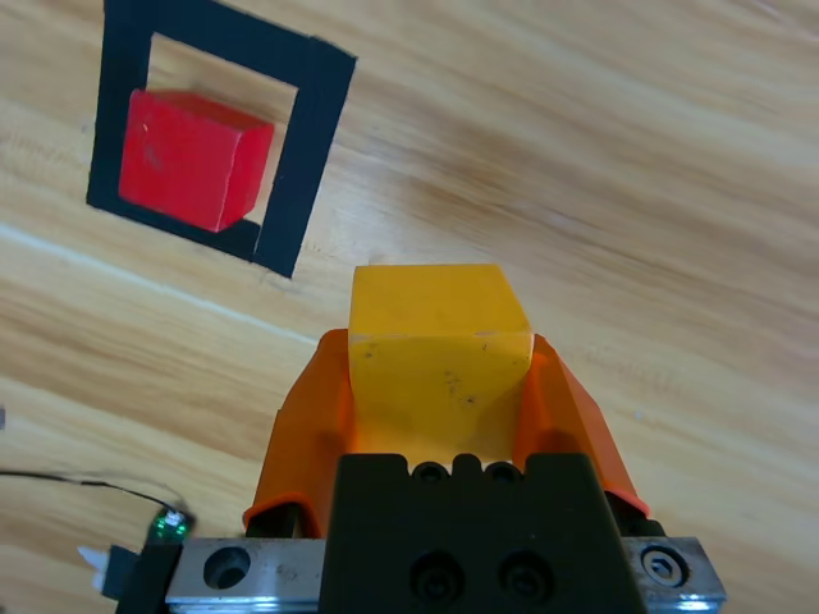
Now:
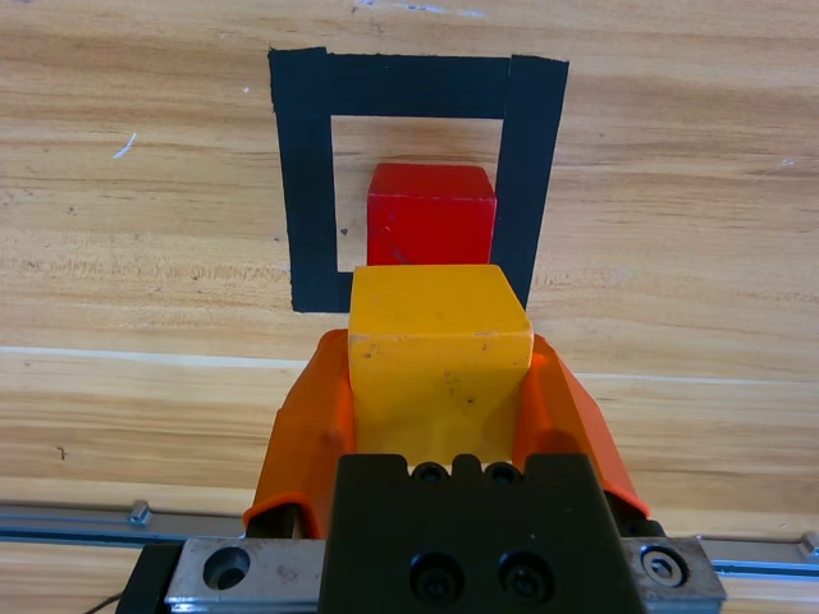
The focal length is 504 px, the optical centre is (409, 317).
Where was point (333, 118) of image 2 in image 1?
[155, 34]
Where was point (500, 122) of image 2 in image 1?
[296, 89]
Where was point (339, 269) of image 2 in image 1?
hidden
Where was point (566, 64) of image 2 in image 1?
[354, 59]
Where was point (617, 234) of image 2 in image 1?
[379, 223]
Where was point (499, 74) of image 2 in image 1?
[299, 48]
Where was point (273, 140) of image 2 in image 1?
[98, 36]
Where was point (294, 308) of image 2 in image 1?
[88, 202]
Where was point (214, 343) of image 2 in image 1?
[3, 212]
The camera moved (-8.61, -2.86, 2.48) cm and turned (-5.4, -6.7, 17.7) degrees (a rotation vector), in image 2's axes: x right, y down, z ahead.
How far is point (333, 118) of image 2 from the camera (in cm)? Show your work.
Same point in image 1: (155, 34)
Lens distortion: small
With the camera's turn undone = (155, 34) rotated by (5.4, 6.7, -17.7) degrees = (135, 72)
Shift in x = 135 - 333 = -198 px
Pixels from centre = 135 - 409 = -274 px
Depth = (focal length × move right - pixels from centre × move ahead) / shift = (504 × (-8.61) - (-274) × 2.48) / (-198) = (-4339.44 - (-679.52)) / (-198) = -3659.92 / (-198) = 18.5 cm
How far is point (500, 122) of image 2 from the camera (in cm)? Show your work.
Same point in image 1: (296, 89)
Lens distortion: small
With the camera's turn undone = (296, 89) rotated by (5.4, 6.7, -17.7) degrees = (280, 75)
Shift in x = 280 - 500 = -220 px
Pixels from centre = 280 - 409 = -129 px
Depth = (focal length × move right - pixels from centre × move ahead) / shift = (504 × (-8.61) - (-129) × 2.48) / (-220) = (-4339.44 - (-319.92)) / (-220) = -4019.52 / (-220) = 18.3 cm
